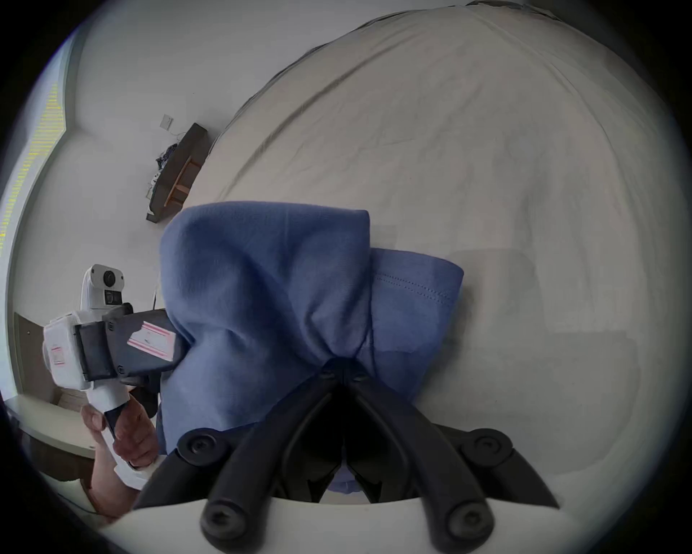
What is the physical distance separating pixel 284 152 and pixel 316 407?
0.945ft

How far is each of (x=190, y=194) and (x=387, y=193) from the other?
3.443 feet

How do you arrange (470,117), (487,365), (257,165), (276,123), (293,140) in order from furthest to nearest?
(276,123), (257,165), (293,140), (470,117), (487,365)

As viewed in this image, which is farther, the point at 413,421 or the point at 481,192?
the point at 481,192

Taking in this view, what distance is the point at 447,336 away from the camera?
0.091 metres

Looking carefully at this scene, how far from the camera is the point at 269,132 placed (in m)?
0.311

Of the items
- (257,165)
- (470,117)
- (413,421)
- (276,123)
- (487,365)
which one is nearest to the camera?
(413,421)

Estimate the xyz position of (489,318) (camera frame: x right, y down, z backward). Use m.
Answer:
(0.069, 0.020, -0.081)

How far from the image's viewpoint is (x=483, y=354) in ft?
0.257

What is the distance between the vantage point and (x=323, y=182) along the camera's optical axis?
170 mm

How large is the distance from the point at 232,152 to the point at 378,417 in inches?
25.82

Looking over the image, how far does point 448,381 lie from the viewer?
8.4 cm

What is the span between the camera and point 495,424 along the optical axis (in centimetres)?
6.3

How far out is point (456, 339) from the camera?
88 millimetres

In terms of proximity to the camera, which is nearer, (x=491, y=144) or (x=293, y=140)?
(x=491, y=144)

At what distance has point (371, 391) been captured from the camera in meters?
0.073

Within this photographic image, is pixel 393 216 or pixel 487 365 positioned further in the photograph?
pixel 393 216

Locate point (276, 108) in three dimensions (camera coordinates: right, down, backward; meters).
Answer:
(-0.169, -0.414, -0.371)

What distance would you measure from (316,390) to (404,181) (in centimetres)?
13.1

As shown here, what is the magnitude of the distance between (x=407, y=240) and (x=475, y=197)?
0.049 meters

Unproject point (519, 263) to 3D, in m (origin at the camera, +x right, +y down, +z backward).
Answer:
(0.086, -0.007, -0.077)

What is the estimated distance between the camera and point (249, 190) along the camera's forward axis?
0.262 m

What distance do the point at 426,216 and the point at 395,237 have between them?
0.075 feet
